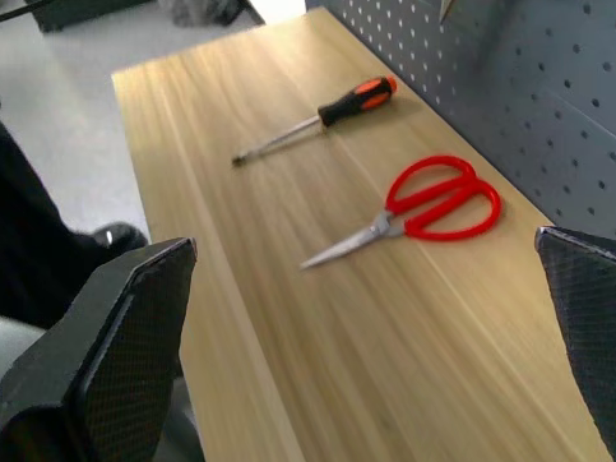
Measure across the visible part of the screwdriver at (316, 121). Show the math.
Physical size ≈ 18.0 cm
Opposite edges: (232, 163), (395, 82)
Size in pixels = sqrt((395 - 232)^2 + (163 - 82)^2) = 182 px
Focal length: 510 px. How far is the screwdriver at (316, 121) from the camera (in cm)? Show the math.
Depth = focal length * physical size / size in pixels = 510 * 18.0 / 182 = 50.4 cm
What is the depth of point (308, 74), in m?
0.564
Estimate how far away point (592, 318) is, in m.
0.084
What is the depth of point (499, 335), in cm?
32.6
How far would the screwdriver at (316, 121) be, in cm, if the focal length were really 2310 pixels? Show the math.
Depth = focal length * physical size / size in pixels = 2310 * 18.0 / 182 = 228.5 cm
